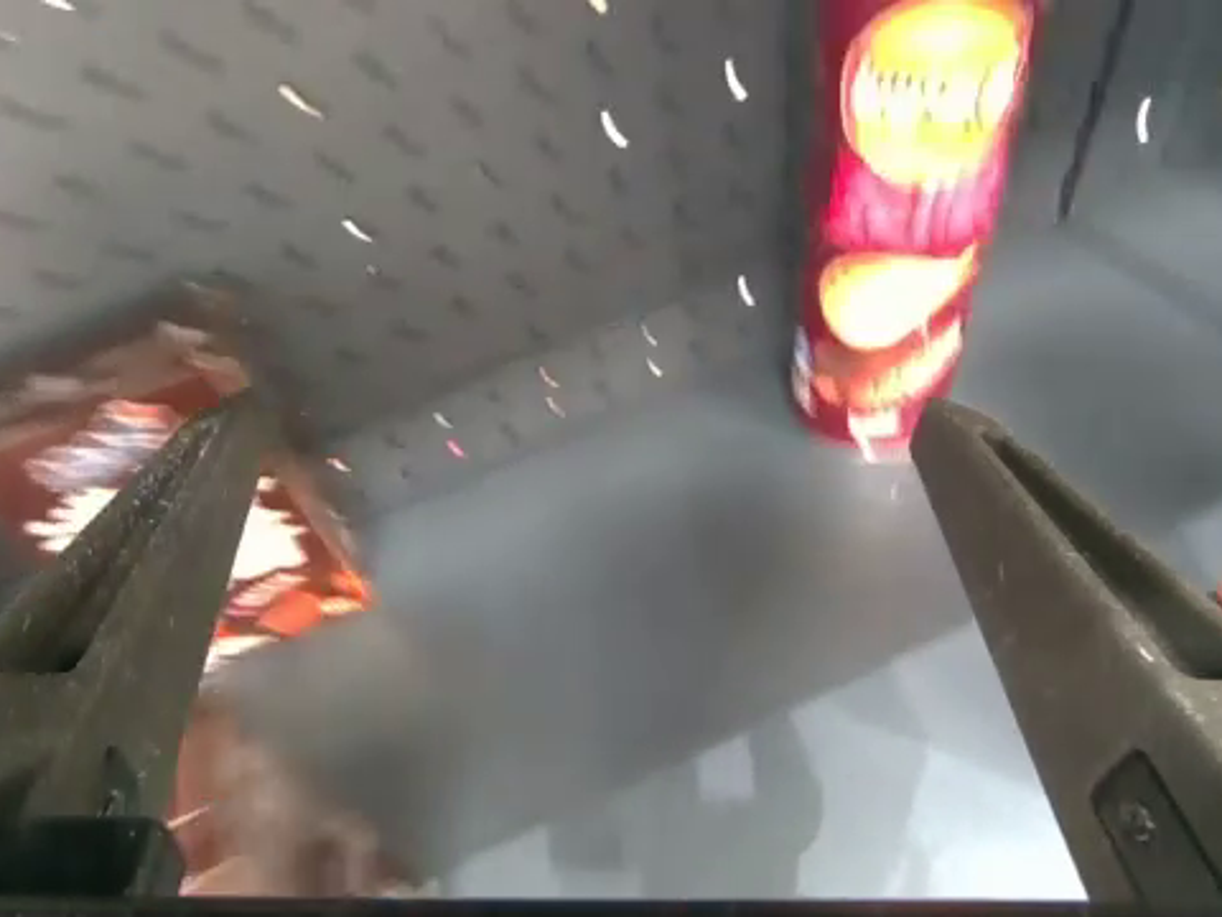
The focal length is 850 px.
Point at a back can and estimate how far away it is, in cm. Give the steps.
Pixel: (894, 230)
Edge pixels: (816, 219), (991, 232)
Apparent size = sqrt((991 - 816)**2 + (232 - 219)**2) = 175 px
True size ~ 5.3 cm
Depth = focal length * true size / apparent size = 850 * 5.3 / 175 = 25.7 cm
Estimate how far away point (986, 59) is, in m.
0.225
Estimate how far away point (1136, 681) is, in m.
0.077
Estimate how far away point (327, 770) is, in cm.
31.8
